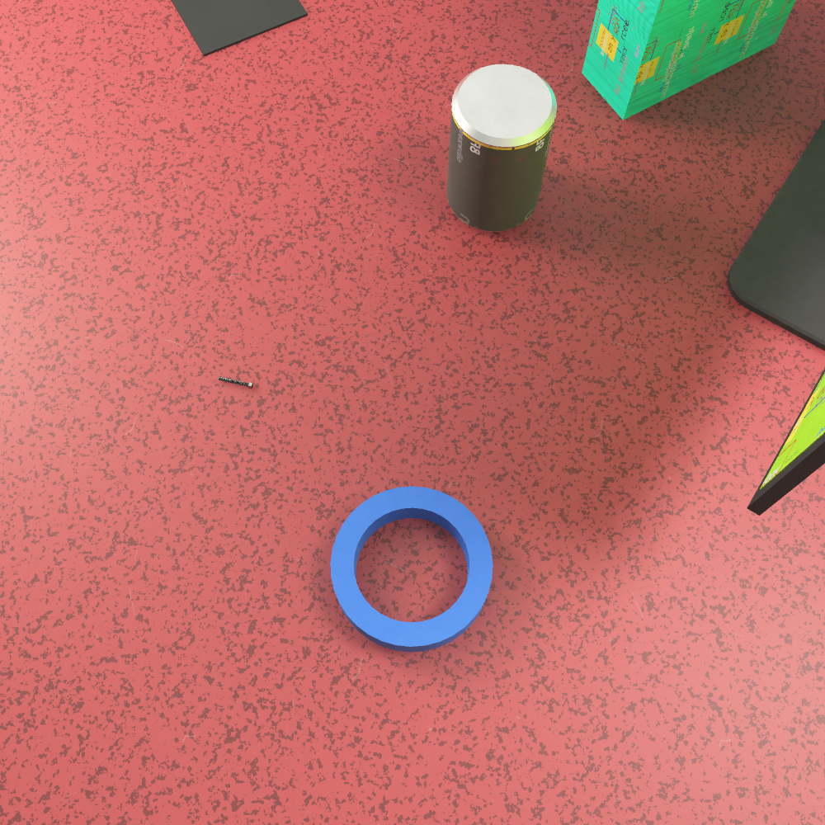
Query: what's the real distance the can at (498,146) to the spot at pixel (488,332)
Result: 13.8 centimeters
Query: I'd like to know the distance between the spot at pixel (299,805) and the spot at pixel (312,796).
Result: 0.9 centimeters
Query: Tell me the distance from the viewpoint to the spot at pixel (488,332).
Result: 68.5 centimeters
Query: Estimate how far from the lens the spot at pixel (356,602) is.
Result: 58.2 centimeters
Query: Which is at less depth: the spot at pixel (322,219) or the spot at pixel (312,796)?
Result: The spot at pixel (312,796)
Query: Farther one, the can at (498,146) or the spot at pixel (190,28)?
Result: The spot at pixel (190,28)
Query: How much farther from the viewer is the spot at pixel (450,198) than the spot at pixel (299,805)?
Result: 15.9 centimeters
